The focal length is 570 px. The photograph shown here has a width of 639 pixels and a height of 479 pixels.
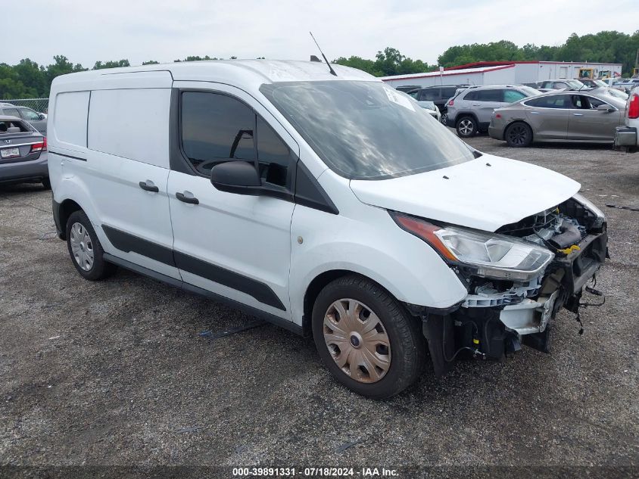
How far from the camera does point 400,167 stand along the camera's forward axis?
349 cm

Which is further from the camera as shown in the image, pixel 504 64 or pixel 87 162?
pixel 504 64

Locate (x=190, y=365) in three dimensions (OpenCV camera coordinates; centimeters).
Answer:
(-87, 85, 382)

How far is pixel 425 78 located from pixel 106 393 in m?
37.6

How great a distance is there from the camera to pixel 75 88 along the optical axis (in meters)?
5.08

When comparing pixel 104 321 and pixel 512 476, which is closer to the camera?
pixel 512 476

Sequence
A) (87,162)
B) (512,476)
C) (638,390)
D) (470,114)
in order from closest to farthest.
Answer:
(512,476)
(638,390)
(87,162)
(470,114)

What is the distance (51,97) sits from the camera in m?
5.42

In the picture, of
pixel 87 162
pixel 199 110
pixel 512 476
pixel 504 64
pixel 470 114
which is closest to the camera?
pixel 512 476

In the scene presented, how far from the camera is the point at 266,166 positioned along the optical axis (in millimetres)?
3486

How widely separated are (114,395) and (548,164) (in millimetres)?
10435

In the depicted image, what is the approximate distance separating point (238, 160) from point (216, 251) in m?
0.66

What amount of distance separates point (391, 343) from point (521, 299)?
71 cm

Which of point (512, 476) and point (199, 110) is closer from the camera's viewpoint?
point (512, 476)

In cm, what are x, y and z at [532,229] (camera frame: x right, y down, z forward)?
(124, -6, 329)

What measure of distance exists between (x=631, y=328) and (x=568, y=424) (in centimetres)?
140

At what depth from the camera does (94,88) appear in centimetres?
486

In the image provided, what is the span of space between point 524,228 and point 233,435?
194cm

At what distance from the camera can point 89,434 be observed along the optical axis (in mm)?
3111

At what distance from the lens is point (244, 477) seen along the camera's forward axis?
8.96ft

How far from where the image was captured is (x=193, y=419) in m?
3.20

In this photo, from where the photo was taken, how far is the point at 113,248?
4.90m

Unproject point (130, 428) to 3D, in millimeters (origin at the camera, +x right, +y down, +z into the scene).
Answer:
(-1053, 1055, 3152)
